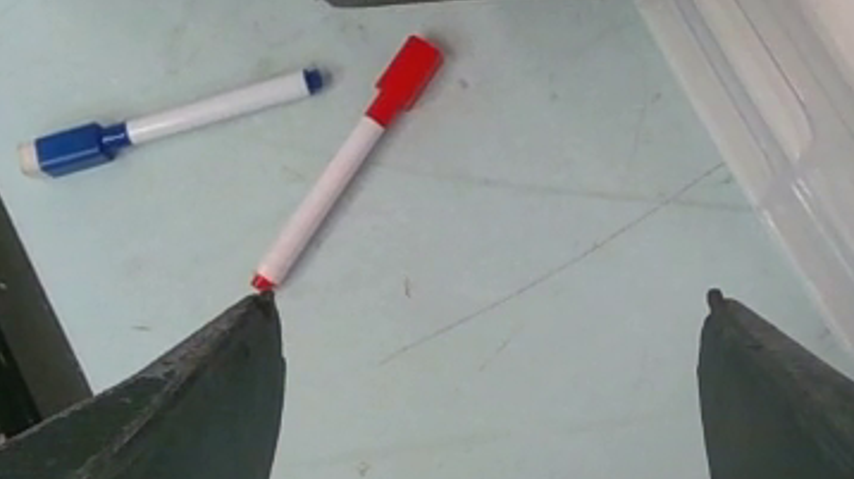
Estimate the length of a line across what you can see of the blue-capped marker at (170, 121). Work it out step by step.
Actual size ~ 11.3 cm
Edges: (22, 165), (324, 76)
Size in the image = sqrt((324 - 22)**2 + (165 - 76)**2) = 315 px
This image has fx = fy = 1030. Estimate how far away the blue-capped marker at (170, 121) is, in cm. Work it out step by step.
Distance from the camera = focal length * actual size / size in the image = 1030 * 11.3 / 315 = 36.9 cm
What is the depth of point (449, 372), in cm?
35.3
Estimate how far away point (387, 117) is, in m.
0.36
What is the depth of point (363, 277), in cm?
36.1
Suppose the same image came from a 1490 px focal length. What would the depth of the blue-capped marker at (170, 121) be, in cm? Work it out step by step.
Distance from the camera = focal length * actual size / size in the image = 1490 * 11.3 / 315 = 53.5 cm
